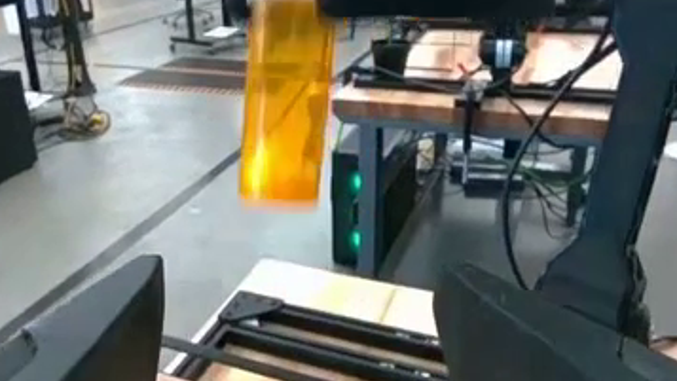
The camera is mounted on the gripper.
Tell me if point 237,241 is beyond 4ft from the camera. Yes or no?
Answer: Yes
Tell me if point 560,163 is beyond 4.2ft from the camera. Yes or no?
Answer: Yes
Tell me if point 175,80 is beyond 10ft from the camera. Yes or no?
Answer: Yes
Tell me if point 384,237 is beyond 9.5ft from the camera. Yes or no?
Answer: No
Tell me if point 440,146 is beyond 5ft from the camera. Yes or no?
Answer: Yes
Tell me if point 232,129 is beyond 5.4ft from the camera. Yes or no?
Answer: Yes
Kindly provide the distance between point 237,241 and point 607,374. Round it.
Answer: 8ft
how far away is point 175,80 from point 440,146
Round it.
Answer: 10ft
